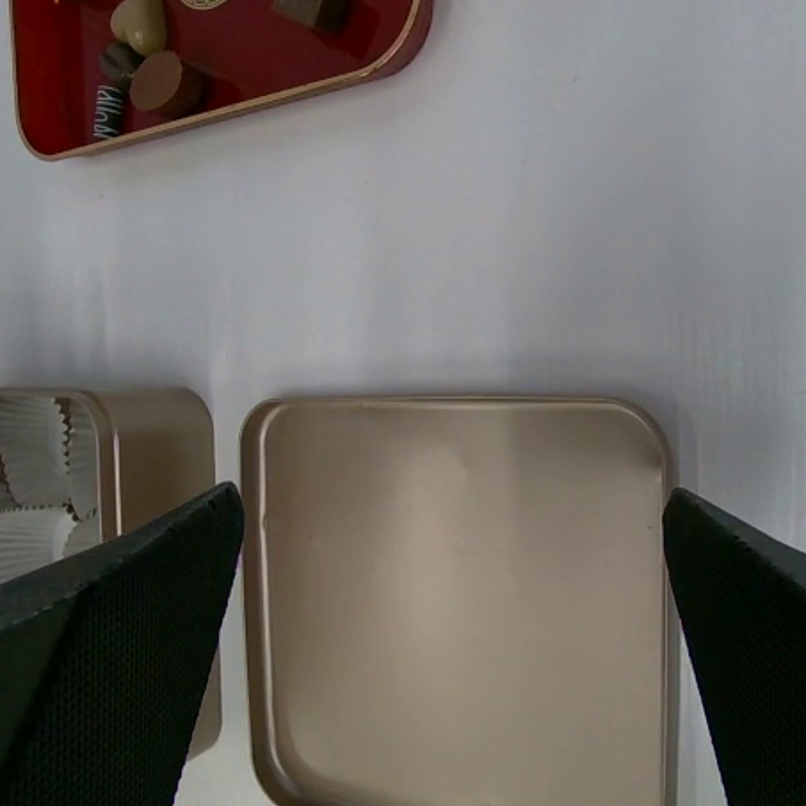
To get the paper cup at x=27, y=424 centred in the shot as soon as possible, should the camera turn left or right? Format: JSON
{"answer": "left"}
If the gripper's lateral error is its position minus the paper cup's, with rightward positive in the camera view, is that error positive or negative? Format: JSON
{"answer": "positive"}
